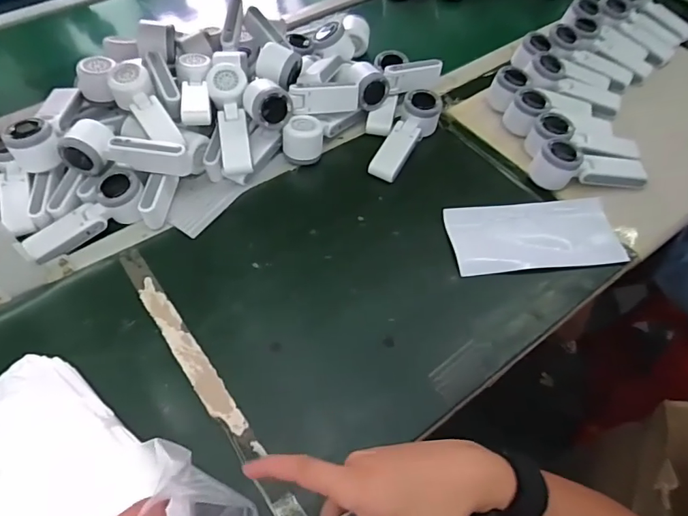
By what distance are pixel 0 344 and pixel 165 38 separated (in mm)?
484

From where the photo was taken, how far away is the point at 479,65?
88.4cm

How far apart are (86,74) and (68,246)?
258 mm

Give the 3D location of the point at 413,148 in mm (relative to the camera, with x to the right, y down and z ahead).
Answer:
(103, -163, 717)

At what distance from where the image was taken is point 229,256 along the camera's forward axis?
0.624m

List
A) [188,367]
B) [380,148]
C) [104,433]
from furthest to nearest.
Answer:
[380,148] > [188,367] > [104,433]

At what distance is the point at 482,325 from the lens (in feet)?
1.874

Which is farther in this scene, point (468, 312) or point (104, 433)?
point (468, 312)

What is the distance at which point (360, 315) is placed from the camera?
57.9 centimetres

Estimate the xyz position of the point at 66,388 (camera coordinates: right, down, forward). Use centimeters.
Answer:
(-27.9, 13.1, 48.4)

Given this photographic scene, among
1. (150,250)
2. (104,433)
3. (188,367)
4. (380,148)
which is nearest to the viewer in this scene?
(104,433)

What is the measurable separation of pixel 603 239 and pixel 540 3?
2.201 ft

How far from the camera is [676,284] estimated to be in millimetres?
847

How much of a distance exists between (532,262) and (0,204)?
69.9cm

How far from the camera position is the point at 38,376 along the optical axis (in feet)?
1.599

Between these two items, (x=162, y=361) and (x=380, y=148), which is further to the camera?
(x=380, y=148)

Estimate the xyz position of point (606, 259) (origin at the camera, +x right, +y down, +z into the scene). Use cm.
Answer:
(32.3, 0.1, 59.4)

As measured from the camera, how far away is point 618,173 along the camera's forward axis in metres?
0.656

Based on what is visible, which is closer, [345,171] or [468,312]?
[468,312]

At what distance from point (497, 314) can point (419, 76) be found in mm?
415

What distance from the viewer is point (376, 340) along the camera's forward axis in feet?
1.847

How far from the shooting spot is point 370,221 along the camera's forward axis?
26.40 inches

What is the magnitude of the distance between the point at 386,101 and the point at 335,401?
0.482 m
